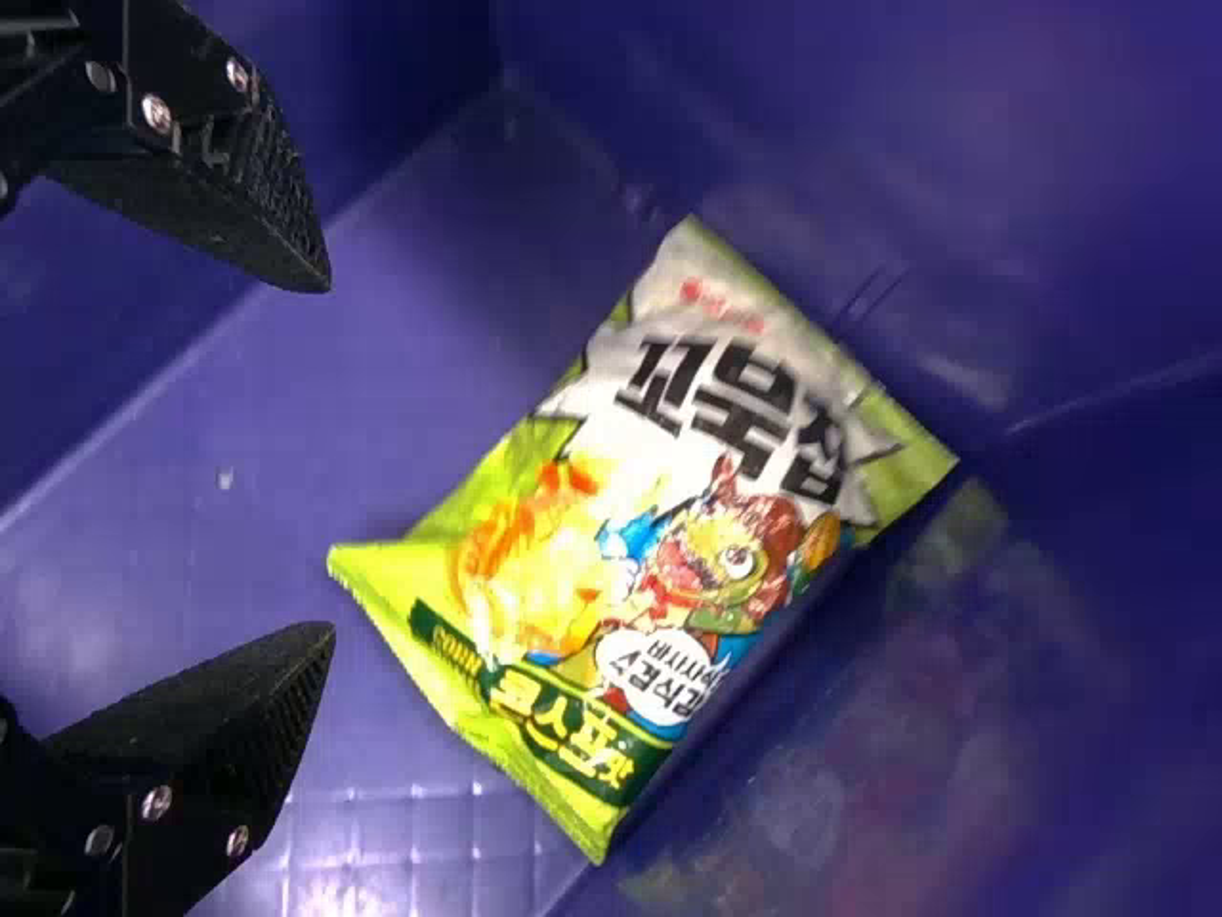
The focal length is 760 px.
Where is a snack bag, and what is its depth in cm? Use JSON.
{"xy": [579, 597], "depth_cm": 29.5}
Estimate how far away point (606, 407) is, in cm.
32.1
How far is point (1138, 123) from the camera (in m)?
0.194
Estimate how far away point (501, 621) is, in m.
0.291
